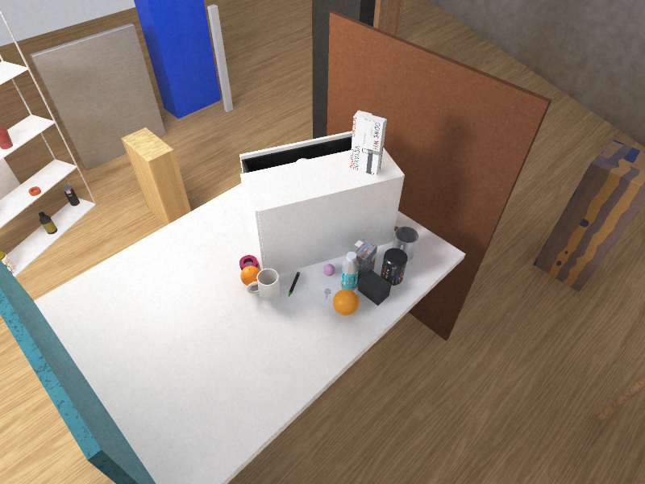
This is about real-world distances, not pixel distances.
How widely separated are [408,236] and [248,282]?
566 mm

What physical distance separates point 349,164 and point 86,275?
0.94 m

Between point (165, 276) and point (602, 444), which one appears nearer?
point (165, 276)

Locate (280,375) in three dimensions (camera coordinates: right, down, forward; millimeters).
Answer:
(-116, 374, 1255)

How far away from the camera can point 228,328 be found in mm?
1353

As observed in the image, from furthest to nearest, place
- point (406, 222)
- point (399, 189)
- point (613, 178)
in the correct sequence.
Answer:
point (613, 178)
point (406, 222)
point (399, 189)

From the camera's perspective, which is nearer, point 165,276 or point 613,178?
point 165,276

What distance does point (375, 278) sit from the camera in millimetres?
1410

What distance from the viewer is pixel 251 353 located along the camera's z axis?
1.30m

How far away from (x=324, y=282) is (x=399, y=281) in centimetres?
24.5

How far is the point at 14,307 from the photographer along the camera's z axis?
2.598ft

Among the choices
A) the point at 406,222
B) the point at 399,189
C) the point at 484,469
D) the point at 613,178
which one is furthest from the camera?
the point at 613,178

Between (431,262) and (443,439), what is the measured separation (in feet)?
2.87

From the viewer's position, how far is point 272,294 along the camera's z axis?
140.1 centimetres

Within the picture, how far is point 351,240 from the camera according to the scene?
150.7cm

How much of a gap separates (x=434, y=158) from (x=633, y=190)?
99.4 cm

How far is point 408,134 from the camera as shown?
5.563ft

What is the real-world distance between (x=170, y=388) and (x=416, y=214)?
117.8cm

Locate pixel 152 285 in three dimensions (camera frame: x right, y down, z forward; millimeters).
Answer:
(-553, 143, 1457)

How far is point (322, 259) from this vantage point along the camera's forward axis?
152.3 cm

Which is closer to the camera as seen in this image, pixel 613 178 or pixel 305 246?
pixel 305 246

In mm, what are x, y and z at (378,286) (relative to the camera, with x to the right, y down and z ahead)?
(174, 139, 1389)

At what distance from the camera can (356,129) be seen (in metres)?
1.28
